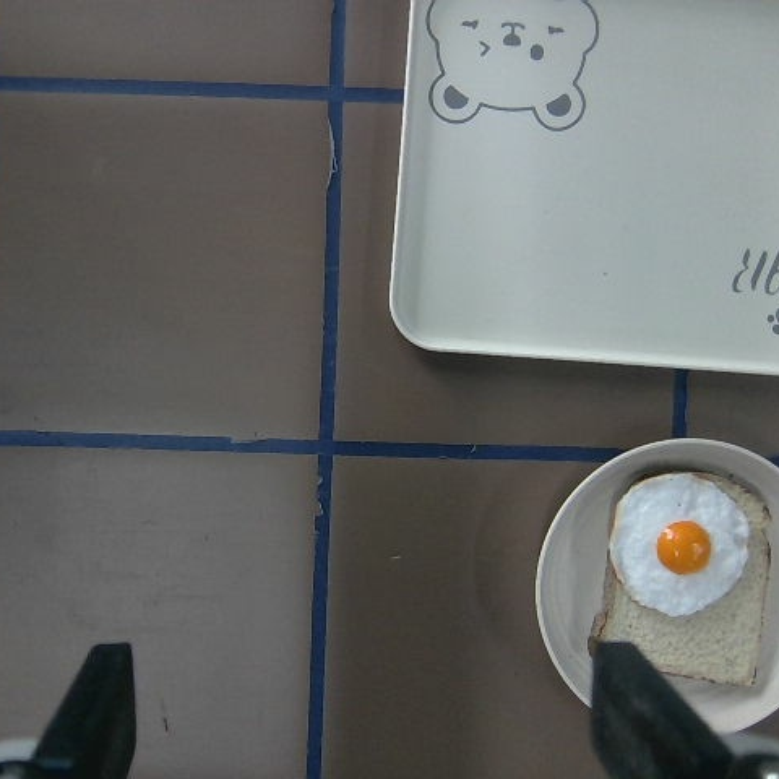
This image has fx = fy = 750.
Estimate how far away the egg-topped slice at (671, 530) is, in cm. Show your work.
True span: about 9.1 cm
Edge pixels: (640, 482), (715, 599)
Span in the image = sqrt((715 - 640)^2 + (599 - 482)^2) = 139 px
Depth = focal length * true span / span in the image = 750 * 9.1 / 139 = 49.1 cm
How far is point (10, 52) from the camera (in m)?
0.504
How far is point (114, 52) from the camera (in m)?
0.505
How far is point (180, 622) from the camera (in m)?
0.513
